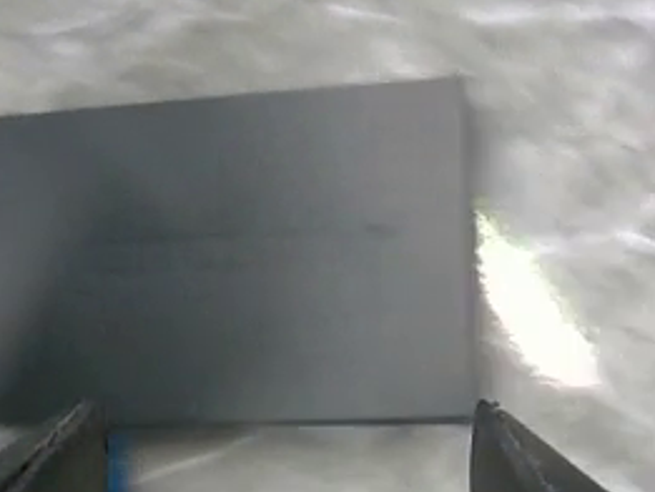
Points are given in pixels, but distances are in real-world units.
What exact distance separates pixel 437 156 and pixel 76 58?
0.459 ft

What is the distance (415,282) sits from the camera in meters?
0.28

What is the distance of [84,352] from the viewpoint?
0.29 metres

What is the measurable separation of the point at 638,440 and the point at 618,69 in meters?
0.11

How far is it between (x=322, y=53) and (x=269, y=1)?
1.08 inches

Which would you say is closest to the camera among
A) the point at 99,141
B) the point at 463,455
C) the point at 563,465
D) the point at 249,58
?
the point at 563,465

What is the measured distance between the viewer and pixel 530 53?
1.026 feet

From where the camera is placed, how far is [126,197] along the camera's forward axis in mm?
303

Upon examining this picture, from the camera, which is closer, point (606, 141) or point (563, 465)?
point (563, 465)

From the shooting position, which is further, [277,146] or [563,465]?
[277,146]

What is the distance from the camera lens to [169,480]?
306 millimetres

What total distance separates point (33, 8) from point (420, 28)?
0.456 ft

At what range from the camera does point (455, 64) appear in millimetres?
317

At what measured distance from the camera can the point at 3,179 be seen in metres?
0.31

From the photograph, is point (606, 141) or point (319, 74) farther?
point (319, 74)

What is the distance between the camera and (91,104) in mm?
341

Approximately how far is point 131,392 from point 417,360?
3.34 inches

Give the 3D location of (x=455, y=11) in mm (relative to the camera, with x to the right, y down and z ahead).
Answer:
(41, -75, 321)

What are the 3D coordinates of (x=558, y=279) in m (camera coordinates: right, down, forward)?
(0.069, 0.010, 0.295)

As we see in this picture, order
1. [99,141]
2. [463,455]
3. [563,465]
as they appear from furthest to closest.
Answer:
[99,141] → [463,455] → [563,465]

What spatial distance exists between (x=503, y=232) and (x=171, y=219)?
10.0 cm

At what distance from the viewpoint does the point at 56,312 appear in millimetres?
300

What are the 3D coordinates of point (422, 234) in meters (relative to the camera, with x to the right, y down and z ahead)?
(0.027, -0.003, 0.281)
